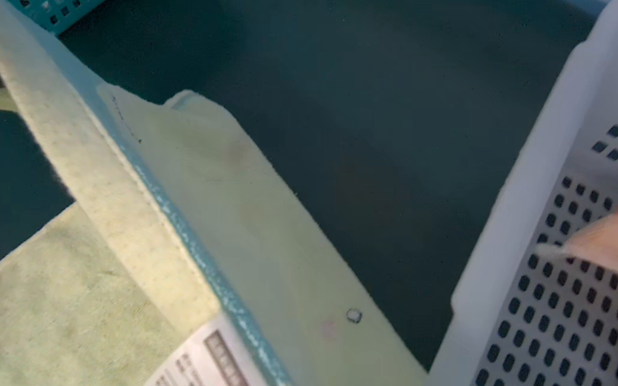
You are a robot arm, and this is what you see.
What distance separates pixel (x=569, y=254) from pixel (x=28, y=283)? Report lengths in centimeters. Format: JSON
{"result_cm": 32.5}
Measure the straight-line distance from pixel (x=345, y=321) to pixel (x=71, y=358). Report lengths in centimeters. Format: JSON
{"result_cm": 16.5}
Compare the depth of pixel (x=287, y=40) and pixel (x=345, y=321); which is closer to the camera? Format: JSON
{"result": "pixel (x=345, y=321)"}
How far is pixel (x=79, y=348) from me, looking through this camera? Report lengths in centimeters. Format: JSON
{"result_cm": 23.0}
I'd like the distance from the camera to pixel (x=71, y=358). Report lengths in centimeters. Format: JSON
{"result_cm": 22.8}
